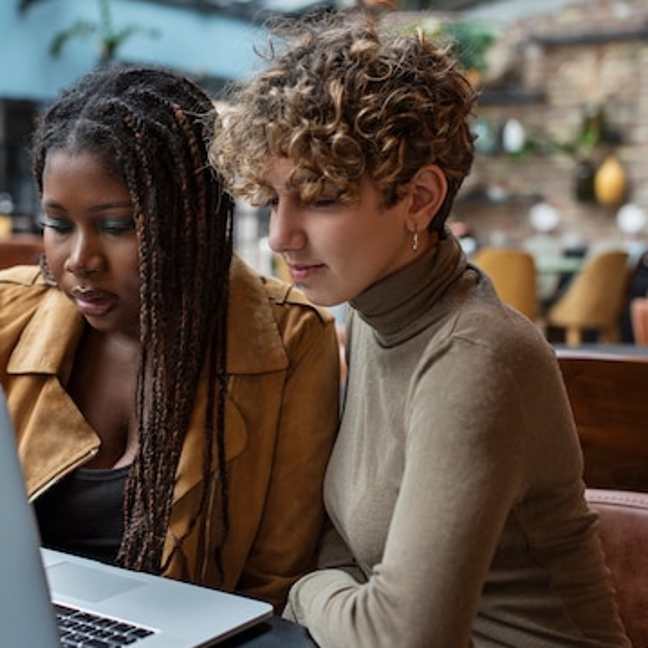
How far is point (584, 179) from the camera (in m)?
9.70
